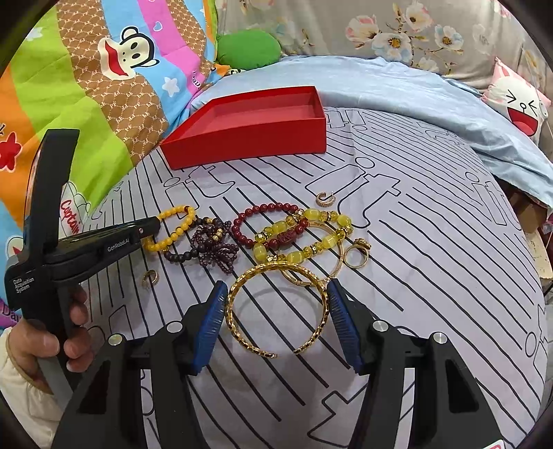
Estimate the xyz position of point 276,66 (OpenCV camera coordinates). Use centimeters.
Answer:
(-0.5, -78.8, 79.1)

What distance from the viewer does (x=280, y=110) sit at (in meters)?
0.41

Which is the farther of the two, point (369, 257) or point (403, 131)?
point (403, 131)

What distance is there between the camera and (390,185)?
211mm

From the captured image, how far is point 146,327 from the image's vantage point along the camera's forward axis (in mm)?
143

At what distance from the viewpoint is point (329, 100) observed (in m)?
0.40

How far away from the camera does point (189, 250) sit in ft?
0.63

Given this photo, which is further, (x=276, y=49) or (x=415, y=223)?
(x=276, y=49)

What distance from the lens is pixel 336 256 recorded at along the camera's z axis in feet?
0.55

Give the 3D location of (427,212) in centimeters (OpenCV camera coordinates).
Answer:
(15.3, -2.0, 17.9)

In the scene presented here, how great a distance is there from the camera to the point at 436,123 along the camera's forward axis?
32.6 centimetres

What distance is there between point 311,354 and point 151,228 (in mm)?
190

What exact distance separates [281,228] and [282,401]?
0.441 ft

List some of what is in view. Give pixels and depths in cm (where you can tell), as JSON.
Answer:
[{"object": "small gold ear cuff", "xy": [322, 198], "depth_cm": 21.1}, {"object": "gold ring", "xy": [355, 254]}, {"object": "gold open bangle", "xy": [276, 303]}, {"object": "dark bead bracelet", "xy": [211, 246]}, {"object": "light blue sheet", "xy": [432, 100], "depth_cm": 36.8}, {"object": "red bead bracelet", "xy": [262, 221]}]

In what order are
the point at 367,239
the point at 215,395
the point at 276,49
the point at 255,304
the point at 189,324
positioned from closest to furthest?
the point at 189,324, the point at 215,395, the point at 255,304, the point at 367,239, the point at 276,49

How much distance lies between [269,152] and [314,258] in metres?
0.17

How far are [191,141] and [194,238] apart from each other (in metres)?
0.15

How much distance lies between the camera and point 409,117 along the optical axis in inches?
13.67
